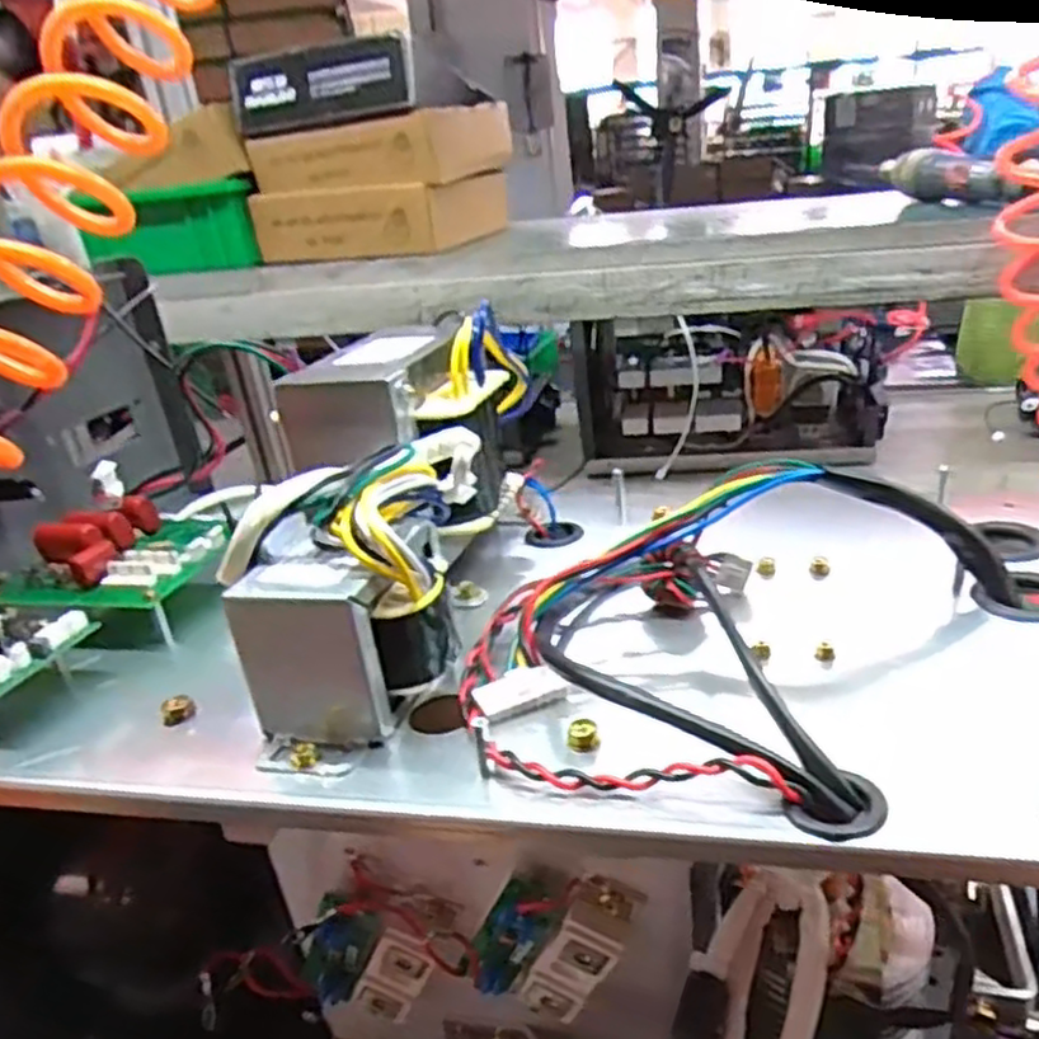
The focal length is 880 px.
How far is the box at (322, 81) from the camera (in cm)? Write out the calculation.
Endpoints: (231, 101), (411, 67)
Physical size ≈ 14.5 cm
Apparent size = √((411 - 231)² + (101 - 67)²) = 183 px
Distance from the camera = focal length · physical size / apparent size = 880 · 14.5 / 183 = 69.7 cm
